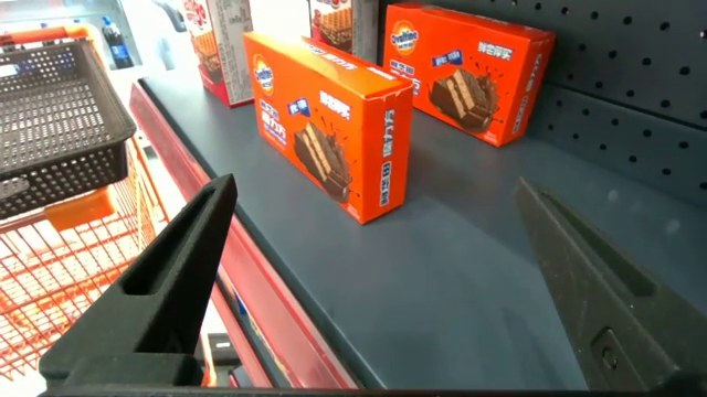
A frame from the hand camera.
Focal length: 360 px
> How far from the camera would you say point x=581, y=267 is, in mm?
About 93 mm
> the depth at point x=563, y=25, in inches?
About 12.0 in
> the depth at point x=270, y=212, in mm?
About 280 mm
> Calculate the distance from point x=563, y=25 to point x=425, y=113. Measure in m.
About 0.151 m
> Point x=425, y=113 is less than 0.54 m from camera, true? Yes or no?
Yes
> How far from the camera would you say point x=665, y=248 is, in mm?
About 259 mm
